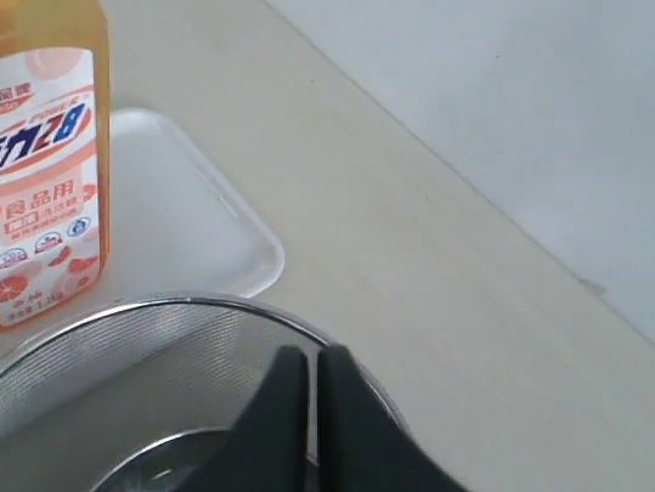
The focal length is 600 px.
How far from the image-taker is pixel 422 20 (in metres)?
0.508

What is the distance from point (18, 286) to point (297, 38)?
0.408 metres

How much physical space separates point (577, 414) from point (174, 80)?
417 mm

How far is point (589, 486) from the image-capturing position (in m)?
0.388

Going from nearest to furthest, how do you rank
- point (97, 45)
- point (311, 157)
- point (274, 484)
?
1. point (274, 484)
2. point (97, 45)
3. point (311, 157)

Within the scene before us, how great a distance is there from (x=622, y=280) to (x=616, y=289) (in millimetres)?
11

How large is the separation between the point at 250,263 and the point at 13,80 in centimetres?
22.3

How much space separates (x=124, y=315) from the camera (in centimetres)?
29.7

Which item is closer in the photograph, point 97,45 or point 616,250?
point 97,45

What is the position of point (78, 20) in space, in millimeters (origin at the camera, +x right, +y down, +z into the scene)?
(-97, -88, 231)

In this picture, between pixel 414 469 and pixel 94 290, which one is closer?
pixel 414 469

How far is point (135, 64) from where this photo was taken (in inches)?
20.64

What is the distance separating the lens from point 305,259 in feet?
1.439

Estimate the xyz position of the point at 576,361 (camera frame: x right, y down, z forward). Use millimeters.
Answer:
(183, 85, 450)

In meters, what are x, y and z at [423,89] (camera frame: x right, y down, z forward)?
(0.086, -0.141, 0.537)

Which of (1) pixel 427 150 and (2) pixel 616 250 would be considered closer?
(2) pixel 616 250

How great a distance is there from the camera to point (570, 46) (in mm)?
429

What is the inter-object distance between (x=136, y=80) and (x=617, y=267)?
425 millimetres

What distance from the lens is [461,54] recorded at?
19.48 inches

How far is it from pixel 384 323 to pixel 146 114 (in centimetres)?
25.3

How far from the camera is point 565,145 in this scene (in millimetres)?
463

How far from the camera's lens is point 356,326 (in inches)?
16.32

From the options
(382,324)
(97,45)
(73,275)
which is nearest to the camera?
(97,45)
